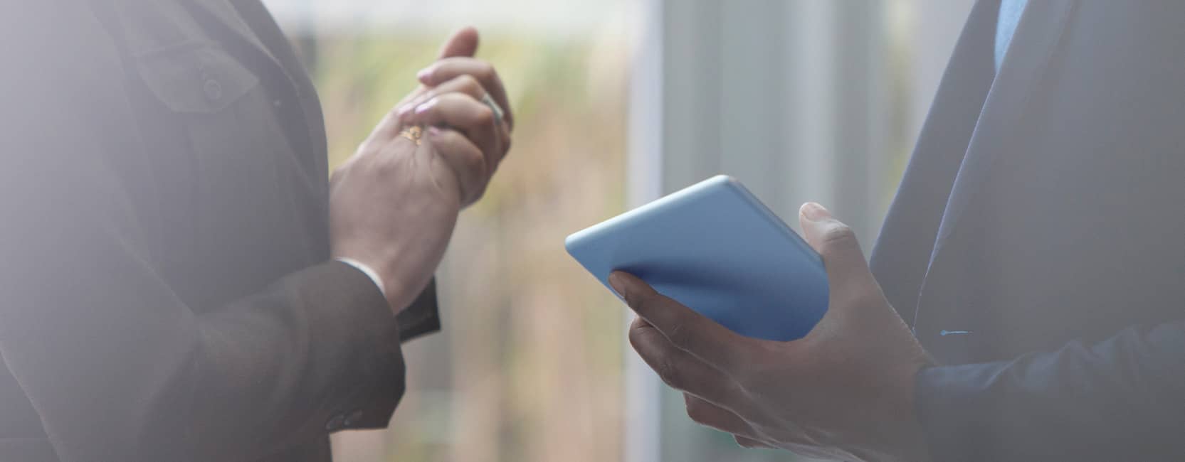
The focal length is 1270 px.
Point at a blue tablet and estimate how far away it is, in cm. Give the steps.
Position in the image: (714, 259)
Edges: (568, 237), (826, 291)
Span in pixels = sqrt((826 - 568)**2 + (291 - 237)**2) = 264 px
Physical span ~ 17.0 cm
Depth = focal length * physical span / span in pixels = 1270 * 17.0 / 264 = 81.8 cm
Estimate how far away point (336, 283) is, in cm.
95.9
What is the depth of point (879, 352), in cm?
82.8
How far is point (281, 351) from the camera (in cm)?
90.5
